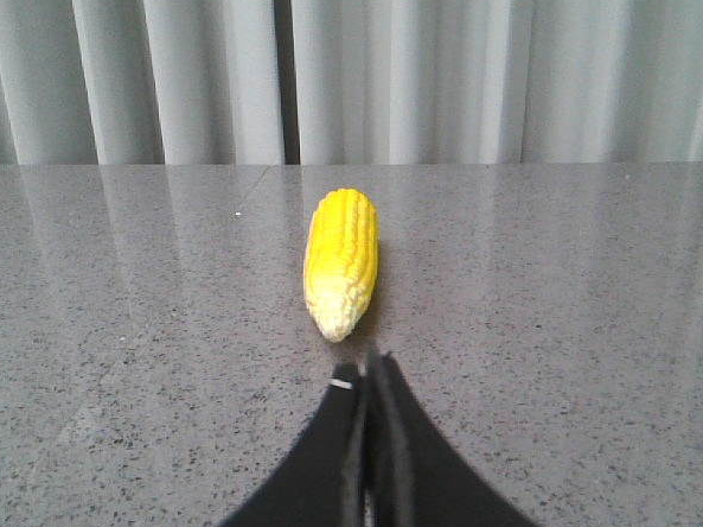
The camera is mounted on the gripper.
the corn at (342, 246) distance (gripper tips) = 242 millimeters.
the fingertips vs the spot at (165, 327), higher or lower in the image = Lower.
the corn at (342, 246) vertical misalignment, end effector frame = Down: 55 millimeters.
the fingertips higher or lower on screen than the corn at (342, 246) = Lower.
